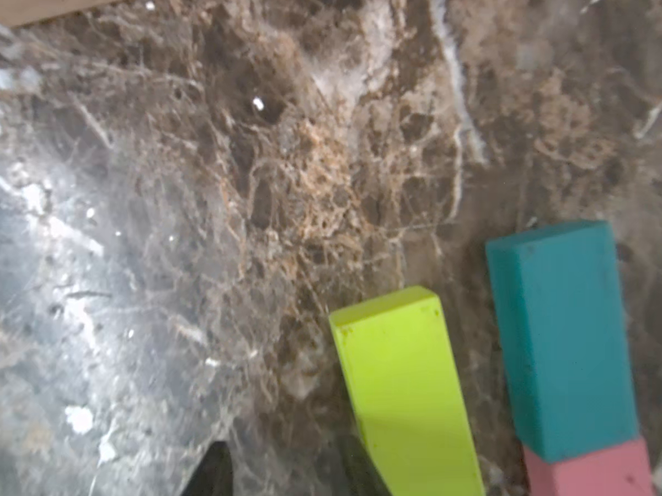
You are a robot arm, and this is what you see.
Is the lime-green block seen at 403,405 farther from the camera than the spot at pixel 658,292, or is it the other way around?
spot at pixel 658,292
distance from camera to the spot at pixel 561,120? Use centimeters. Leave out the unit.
12.2
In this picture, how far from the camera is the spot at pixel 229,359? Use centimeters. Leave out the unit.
11.2
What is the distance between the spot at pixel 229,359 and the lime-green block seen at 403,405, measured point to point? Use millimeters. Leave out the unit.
52
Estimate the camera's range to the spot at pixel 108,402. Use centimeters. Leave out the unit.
10.7
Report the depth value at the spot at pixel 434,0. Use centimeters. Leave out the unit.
11.2
